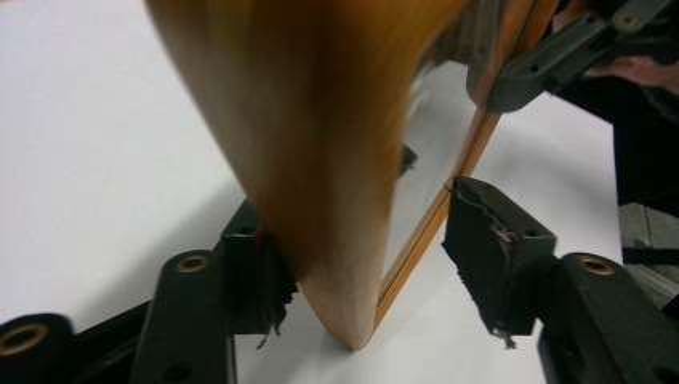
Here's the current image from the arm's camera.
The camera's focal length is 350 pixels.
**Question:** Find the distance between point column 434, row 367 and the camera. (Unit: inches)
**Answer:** 6.7 inches

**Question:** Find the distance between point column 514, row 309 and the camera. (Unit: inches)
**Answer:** 3.0 inches

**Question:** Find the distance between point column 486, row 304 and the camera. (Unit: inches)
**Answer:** 3.3 inches

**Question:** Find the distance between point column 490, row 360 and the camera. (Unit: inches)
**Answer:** 7.0 inches

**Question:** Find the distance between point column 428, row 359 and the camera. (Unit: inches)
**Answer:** 6.7 inches

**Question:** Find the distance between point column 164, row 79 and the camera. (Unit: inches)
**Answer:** 10.0 inches

